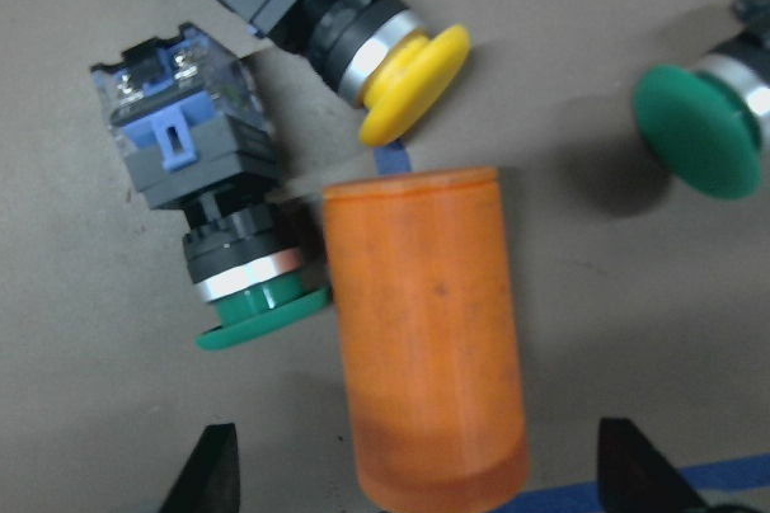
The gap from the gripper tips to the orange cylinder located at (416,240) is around 6.0 centimeters.
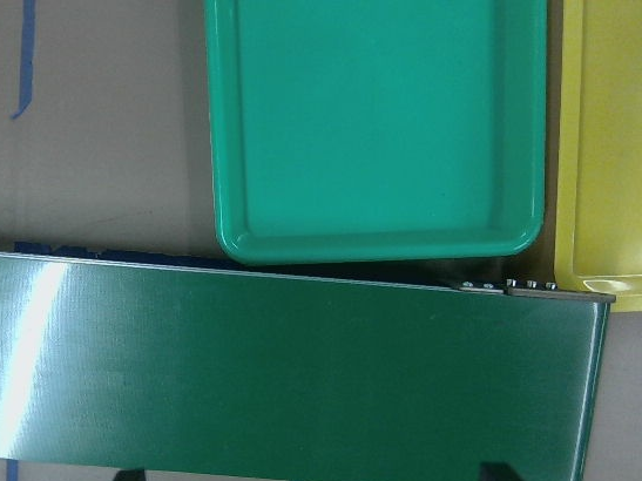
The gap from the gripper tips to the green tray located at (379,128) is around 33.3 centimeters.
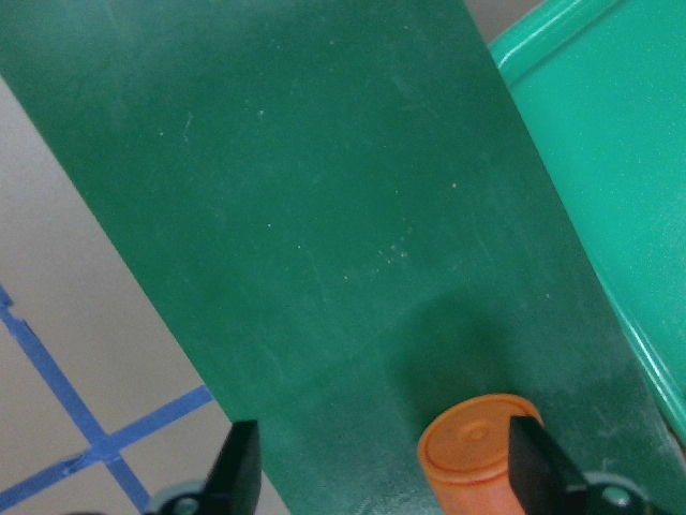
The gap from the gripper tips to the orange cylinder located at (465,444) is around 3.8 centimeters.
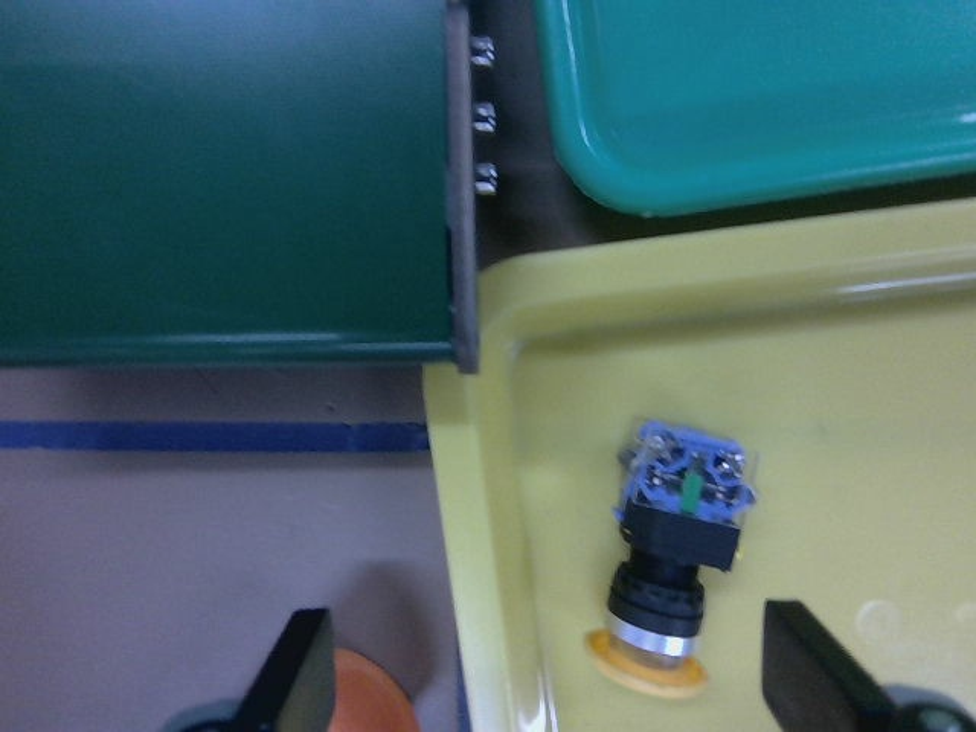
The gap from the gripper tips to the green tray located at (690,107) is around 16.0 centimeters.
